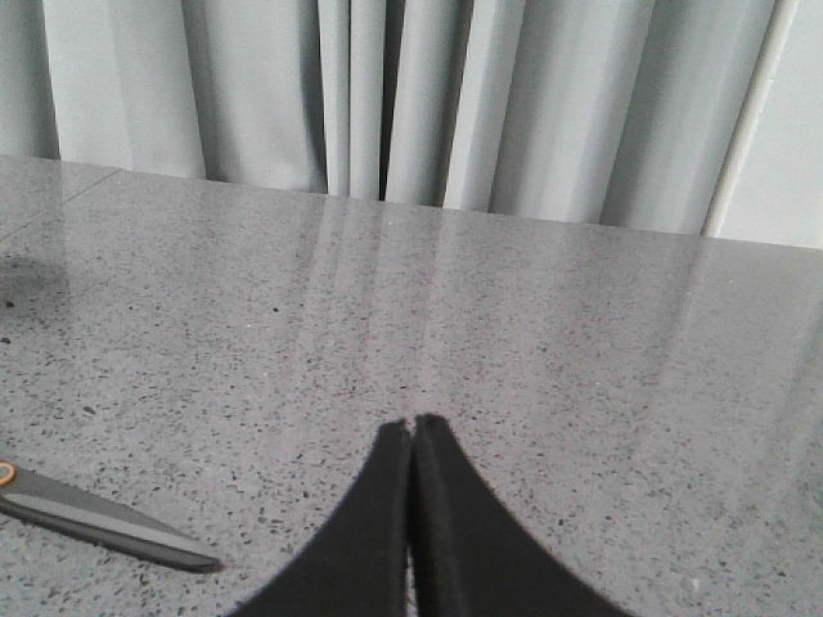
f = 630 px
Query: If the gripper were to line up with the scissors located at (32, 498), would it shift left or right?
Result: left
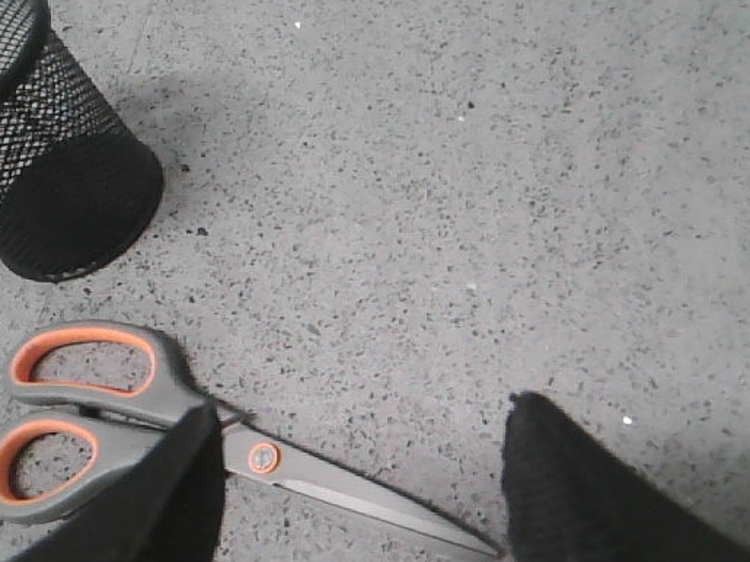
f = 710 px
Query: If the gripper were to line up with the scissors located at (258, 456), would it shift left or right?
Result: left
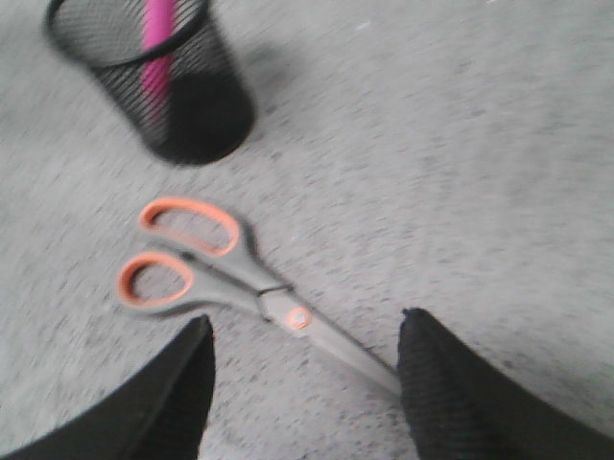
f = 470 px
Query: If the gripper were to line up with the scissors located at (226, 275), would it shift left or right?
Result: left
